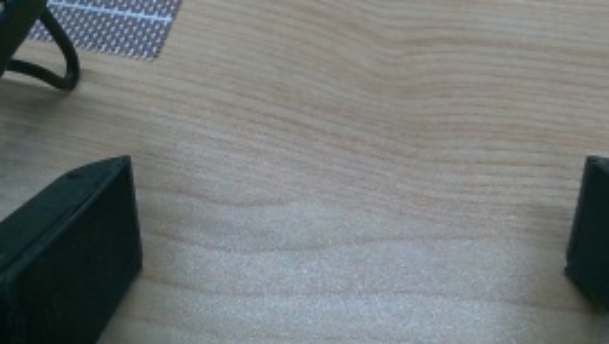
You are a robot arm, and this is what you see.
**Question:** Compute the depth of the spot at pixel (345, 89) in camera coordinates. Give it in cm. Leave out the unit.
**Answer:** 11.9

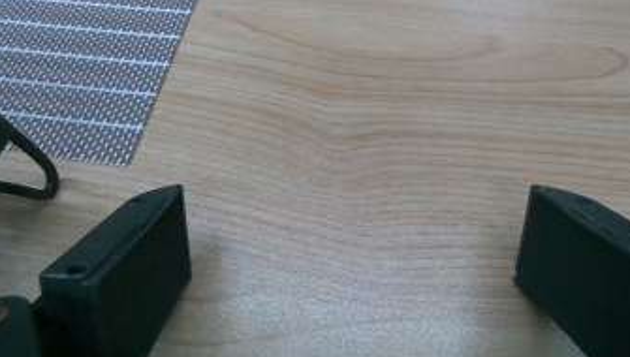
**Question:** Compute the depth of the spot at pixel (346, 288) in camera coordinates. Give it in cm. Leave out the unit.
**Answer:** 10.1

